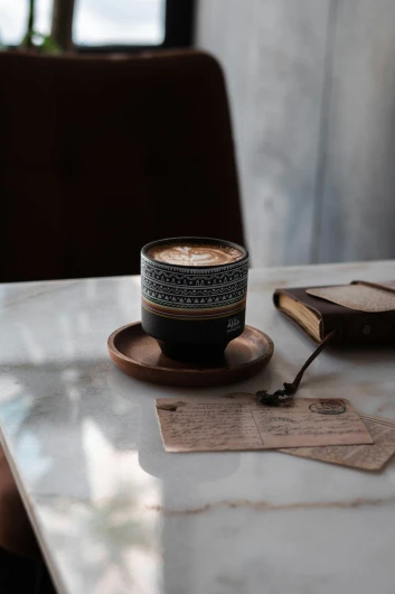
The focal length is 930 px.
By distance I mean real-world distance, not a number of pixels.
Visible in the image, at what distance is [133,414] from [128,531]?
0.63 ft

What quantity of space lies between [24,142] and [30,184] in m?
0.06

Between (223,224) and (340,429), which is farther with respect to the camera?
(223,224)

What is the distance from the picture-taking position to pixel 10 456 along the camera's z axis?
2.34 ft

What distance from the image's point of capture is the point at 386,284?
105cm

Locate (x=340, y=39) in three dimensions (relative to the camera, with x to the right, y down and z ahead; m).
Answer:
(0.28, -0.50, 1.85)

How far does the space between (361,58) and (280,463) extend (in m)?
1.25

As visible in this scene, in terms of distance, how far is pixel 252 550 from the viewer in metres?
0.59

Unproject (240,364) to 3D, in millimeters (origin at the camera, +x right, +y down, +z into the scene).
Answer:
(40, 63, 868)

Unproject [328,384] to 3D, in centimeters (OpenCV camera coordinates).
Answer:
(12, 8, 86)

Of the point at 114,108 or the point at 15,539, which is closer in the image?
the point at 15,539

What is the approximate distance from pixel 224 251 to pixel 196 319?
91 millimetres

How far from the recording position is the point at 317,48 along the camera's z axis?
194cm

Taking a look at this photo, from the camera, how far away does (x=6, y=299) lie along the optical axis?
1.07 m

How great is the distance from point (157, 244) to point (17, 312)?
21 centimetres

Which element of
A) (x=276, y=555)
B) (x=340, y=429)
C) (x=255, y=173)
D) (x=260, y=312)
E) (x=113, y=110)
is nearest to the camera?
(x=276, y=555)

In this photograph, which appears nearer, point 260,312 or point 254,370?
point 254,370

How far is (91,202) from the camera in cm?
152

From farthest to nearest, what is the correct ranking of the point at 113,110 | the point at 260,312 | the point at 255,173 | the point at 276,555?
the point at 255,173 → the point at 113,110 → the point at 260,312 → the point at 276,555

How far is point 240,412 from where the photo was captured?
788mm

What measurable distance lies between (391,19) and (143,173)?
536 millimetres

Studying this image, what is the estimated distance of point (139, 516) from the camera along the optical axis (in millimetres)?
620

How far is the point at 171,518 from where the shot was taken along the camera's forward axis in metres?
0.62
